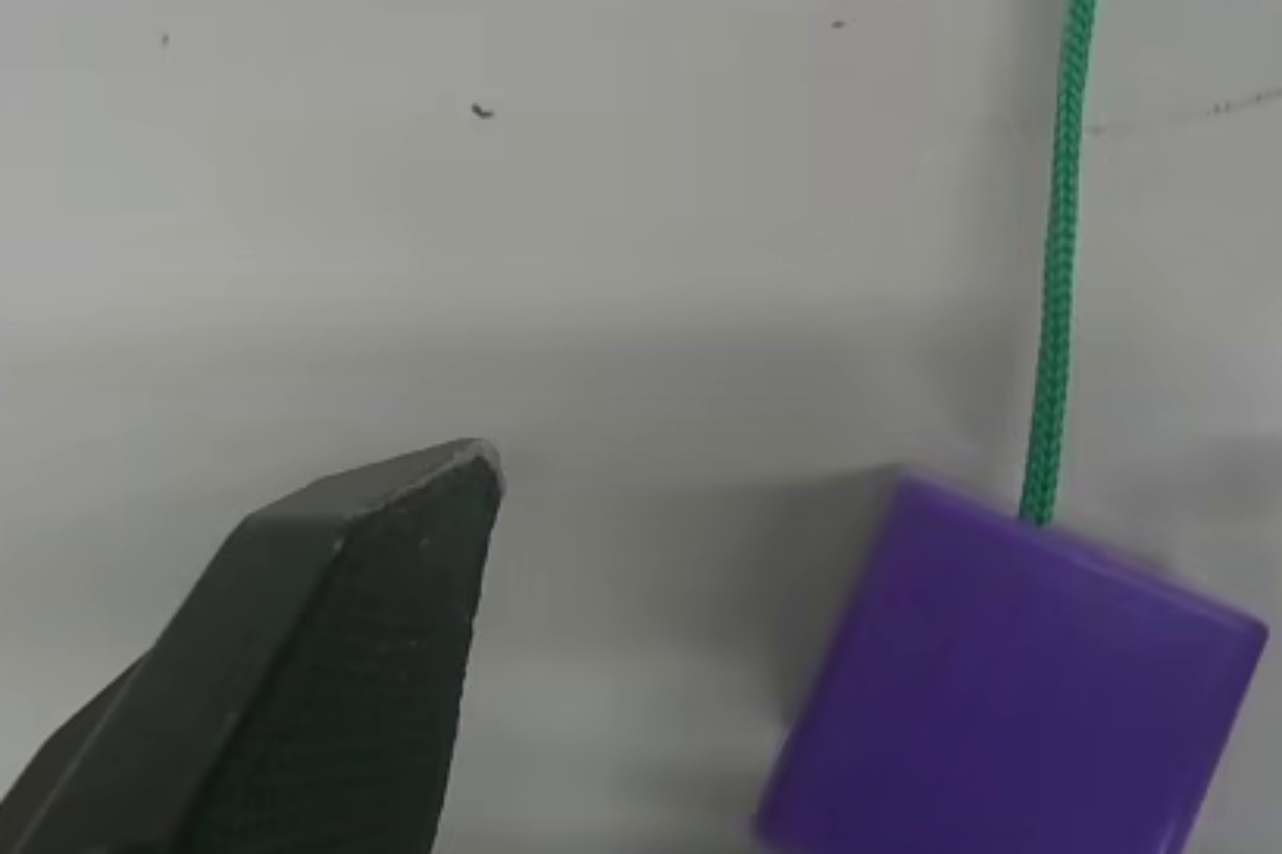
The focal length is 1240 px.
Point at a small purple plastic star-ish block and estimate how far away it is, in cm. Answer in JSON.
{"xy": [1005, 746], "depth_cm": 8.7}
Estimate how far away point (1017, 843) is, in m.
0.086
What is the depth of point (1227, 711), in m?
0.088
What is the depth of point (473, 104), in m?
0.119
